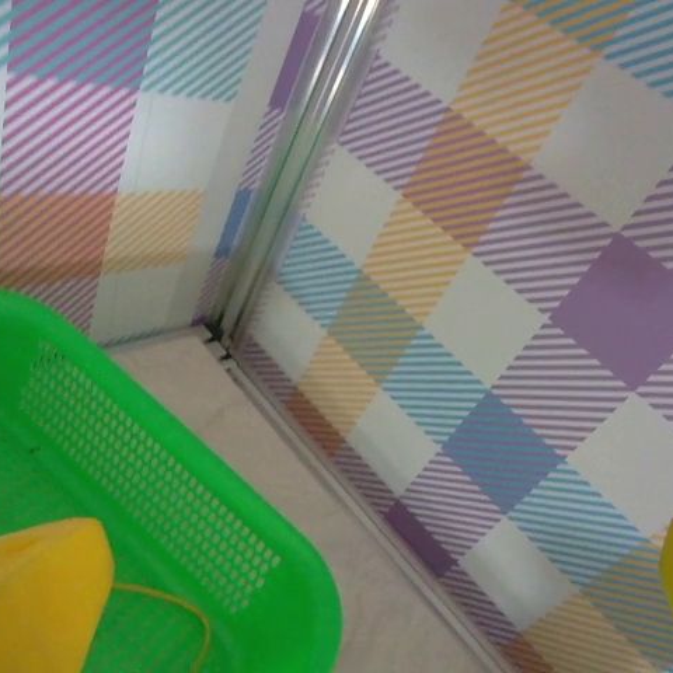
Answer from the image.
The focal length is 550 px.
[INFO] left/right shift for the green basket @ (x=49, y=435): Left: 25.8 cm.
[INFO] the green basket @ (x=49, y=435) distance to camera: 42.7 cm.
